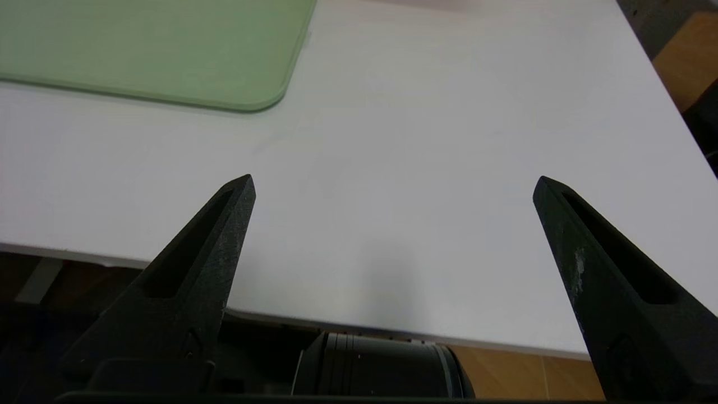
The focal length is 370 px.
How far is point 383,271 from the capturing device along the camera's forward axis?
0.249 m

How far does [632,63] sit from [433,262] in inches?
14.36

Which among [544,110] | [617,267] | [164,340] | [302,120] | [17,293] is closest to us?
[164,340]

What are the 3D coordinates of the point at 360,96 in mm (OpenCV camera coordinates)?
(-2, -101, 342)

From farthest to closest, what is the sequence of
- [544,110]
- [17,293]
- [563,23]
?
[563,23], [544,110], [17,293]

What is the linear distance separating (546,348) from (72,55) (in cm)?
46.5

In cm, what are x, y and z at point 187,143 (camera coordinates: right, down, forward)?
(-14.2, -5.0, 29.5)

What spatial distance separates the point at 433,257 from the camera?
257mm

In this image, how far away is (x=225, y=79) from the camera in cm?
33.7

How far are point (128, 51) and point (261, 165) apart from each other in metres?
0.194

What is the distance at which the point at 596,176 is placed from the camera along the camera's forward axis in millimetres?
312

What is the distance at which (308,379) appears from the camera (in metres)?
0.166

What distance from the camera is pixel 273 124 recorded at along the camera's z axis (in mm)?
314

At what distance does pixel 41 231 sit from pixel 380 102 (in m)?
0.277

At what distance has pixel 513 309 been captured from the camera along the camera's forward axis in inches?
9.51

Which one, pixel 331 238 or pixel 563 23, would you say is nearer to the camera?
pixel 331 238

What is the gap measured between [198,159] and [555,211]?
0.862 feet

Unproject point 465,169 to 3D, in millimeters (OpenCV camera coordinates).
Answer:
(86, -30, 305)

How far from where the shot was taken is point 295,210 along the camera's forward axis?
27.0 cm

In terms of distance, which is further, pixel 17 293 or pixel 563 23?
pixel 563 23

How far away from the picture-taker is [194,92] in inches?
12.80

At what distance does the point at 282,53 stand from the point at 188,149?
0.144 metres

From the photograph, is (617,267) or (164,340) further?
(617,267)
